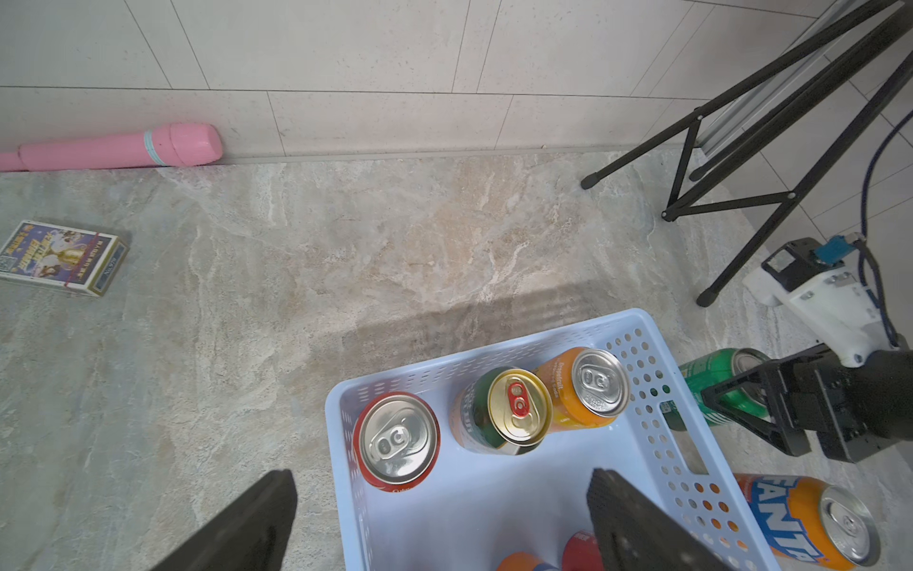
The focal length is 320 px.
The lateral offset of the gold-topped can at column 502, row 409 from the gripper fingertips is four centimetres to the right.
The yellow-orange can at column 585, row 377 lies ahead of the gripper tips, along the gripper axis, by fourteen centimetres.
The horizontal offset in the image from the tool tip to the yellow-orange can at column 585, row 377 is twelve centimetres to the right.
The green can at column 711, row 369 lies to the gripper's right.
